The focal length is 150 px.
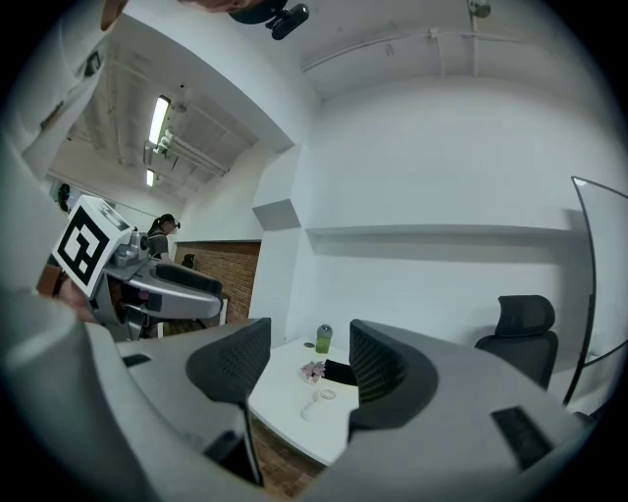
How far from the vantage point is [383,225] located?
2.368ft

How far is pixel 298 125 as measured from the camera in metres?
1.042

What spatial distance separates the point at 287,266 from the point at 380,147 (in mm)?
1001

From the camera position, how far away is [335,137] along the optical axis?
1.061 meters

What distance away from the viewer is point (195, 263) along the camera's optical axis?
2460mm

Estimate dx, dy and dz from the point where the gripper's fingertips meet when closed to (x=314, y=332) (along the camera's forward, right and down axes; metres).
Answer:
(0.822, 0.007, 0.536)

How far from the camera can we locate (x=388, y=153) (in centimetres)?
79.0

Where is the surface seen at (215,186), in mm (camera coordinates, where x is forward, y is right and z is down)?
(2483, -1952, -1186)

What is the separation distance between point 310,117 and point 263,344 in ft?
5.706

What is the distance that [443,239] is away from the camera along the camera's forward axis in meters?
0.669

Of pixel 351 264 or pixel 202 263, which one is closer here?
pixel 351 264

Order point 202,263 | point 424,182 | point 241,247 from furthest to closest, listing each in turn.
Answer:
point 202,263, point 241,247, point 424,182

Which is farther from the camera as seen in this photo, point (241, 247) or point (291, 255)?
point (241, 247)

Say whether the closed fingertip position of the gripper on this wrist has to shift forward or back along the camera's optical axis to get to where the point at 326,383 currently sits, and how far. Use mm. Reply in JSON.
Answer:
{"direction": "forward", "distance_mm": 345}

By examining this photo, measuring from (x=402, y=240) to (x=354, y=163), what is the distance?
59.2 cm

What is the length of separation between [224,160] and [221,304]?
10.879ft

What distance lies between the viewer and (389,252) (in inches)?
32.16

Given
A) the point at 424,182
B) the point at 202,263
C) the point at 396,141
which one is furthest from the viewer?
the point at 202,263

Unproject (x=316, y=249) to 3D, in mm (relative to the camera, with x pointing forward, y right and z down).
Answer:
(1082, 14, 19)

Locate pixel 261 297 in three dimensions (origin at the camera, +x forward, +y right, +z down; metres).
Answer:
(1.011, -0.385, 0.369)

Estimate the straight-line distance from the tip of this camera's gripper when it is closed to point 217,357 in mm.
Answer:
70

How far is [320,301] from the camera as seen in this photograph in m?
0.968

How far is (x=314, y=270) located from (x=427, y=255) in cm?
72.4

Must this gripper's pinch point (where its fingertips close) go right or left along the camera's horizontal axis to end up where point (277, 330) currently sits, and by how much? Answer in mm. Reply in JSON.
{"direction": "left", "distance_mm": 235}

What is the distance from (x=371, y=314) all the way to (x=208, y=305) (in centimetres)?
85.8

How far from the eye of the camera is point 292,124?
98.6 cm
